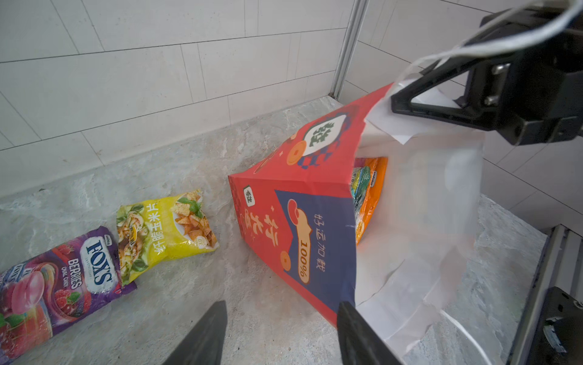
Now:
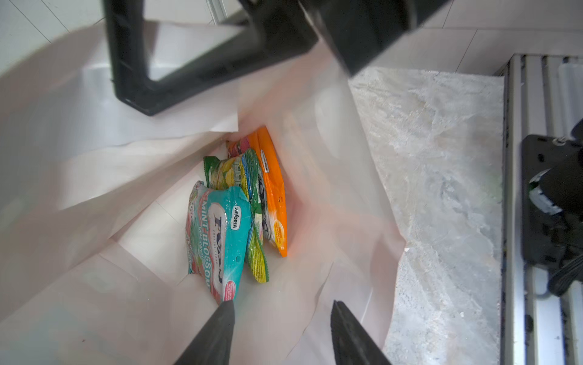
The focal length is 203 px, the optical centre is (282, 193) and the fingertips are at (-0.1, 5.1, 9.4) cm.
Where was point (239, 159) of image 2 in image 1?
[357, 169]
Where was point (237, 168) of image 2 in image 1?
[353, 174]
